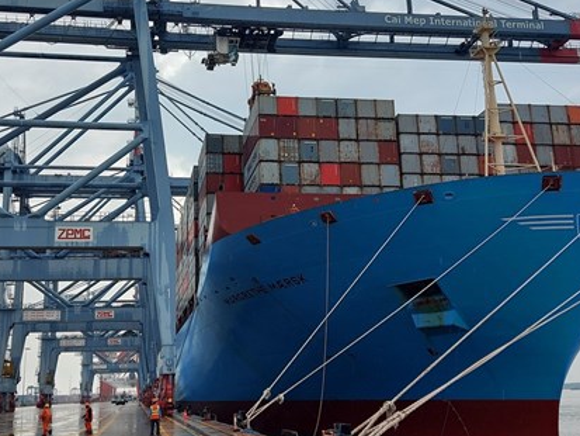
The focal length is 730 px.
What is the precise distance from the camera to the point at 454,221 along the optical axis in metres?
16.8

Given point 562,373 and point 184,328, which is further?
point 184,328

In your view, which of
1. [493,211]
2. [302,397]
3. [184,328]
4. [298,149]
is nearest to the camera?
[493,211]

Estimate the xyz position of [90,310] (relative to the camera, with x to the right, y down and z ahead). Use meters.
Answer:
(-15.47, 7.14, 56.12)

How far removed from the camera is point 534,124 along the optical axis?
26.9m

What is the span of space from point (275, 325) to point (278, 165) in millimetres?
6199

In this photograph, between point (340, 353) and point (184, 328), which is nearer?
point (340, 353)

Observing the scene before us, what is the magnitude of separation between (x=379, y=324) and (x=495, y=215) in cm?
361

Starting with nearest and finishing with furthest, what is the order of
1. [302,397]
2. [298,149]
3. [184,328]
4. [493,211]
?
[493,211]
[302,397]
[298,149]
[184,328]

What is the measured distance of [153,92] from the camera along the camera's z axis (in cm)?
2691

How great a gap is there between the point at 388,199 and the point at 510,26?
15437mm

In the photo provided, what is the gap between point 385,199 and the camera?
17161 millimetres

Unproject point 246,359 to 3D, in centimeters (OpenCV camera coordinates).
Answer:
(-139, 450, 2337)

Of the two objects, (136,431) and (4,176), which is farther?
(4,176)

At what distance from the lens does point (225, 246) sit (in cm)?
2116

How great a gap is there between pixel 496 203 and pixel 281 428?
10.2 m

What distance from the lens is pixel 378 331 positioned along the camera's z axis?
705 inches

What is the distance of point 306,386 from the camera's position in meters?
20.5

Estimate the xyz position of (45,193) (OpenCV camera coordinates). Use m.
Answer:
(-14.68, -1.47, 43.24)

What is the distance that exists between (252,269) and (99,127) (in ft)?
31.4

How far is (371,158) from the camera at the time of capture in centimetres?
2505

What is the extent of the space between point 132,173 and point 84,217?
3747 mm

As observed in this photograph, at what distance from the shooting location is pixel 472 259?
16.8m
